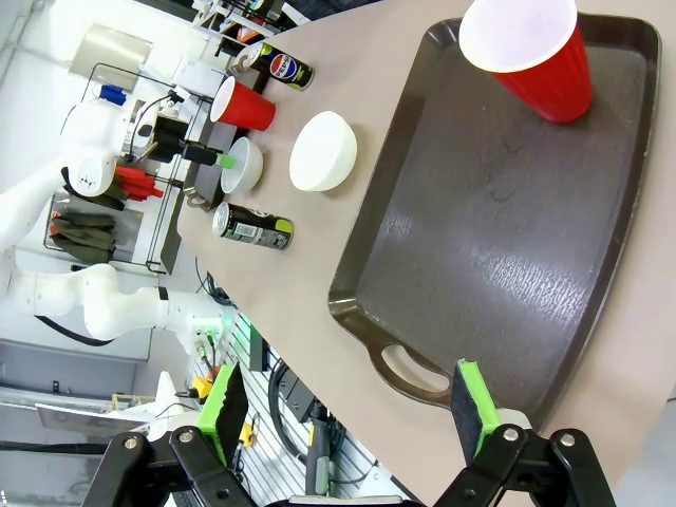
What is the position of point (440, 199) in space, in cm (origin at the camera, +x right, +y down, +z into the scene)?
(10.1, -6.5, 38.5)

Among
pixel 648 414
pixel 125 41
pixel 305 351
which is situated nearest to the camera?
pixel 648 414

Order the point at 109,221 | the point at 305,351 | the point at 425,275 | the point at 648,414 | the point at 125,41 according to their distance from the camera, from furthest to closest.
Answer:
the point at 109,221 > the point at 125,41 > the point at 305,351 > the point at 425,275 > the point at 648,414

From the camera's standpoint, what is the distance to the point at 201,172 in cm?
96.5

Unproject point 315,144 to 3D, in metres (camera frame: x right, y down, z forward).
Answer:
(-0.037, -0.158, 0.497)

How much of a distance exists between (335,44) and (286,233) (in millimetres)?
353

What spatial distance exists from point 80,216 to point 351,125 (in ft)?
14.579

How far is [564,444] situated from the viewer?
0.266 feet

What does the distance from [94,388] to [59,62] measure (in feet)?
12.841

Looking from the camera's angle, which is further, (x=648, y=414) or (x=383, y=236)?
(x=383, y=236)

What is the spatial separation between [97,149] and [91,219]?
161.40 inches

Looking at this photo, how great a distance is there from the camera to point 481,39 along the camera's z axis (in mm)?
250

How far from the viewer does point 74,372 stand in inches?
150.65

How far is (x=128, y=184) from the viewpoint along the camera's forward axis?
385.7 centimetres

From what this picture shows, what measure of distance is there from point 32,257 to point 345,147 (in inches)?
187.01

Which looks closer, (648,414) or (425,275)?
(648,414)

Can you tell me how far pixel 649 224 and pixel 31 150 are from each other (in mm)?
4759

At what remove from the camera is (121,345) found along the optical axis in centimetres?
413.2

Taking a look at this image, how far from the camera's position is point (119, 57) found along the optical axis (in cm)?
324.2

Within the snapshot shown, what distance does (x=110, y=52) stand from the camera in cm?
315.9

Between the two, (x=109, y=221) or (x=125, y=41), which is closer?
(x=125, y=41)

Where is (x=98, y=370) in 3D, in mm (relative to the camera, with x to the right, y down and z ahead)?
(-3073, 1360, 4014)

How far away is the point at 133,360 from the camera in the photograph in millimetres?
4277
